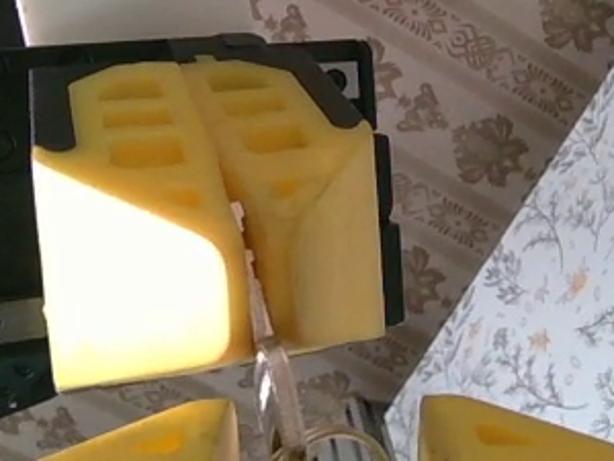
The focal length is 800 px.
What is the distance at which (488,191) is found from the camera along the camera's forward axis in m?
0.728

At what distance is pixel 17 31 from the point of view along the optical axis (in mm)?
219

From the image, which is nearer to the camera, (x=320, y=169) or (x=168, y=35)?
(x=320, y=169)

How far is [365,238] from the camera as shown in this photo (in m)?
0.115

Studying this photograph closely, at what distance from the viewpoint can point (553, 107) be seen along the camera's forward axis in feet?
2.318

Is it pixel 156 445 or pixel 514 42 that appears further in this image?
pixel 514 42

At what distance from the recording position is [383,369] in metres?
0.776

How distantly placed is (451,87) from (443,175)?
0.080 m

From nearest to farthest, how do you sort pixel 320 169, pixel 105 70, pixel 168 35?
1. pixel 320 169
2. pixel 105 70
3. pixel 168 35

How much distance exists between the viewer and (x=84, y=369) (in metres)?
0.112

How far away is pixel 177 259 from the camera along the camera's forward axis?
0.322ft

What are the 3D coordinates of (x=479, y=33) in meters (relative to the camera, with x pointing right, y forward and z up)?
(0.151, 0.679, 0.171)

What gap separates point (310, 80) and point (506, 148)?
1.992 ft

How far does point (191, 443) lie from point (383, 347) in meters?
0.698

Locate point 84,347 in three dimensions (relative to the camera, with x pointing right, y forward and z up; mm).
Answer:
(-30, 111, -15)

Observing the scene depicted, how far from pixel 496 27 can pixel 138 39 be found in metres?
0.557

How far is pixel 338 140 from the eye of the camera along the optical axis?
0.118 meters

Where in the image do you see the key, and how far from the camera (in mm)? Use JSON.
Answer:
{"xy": [260, 322], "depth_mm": 97}
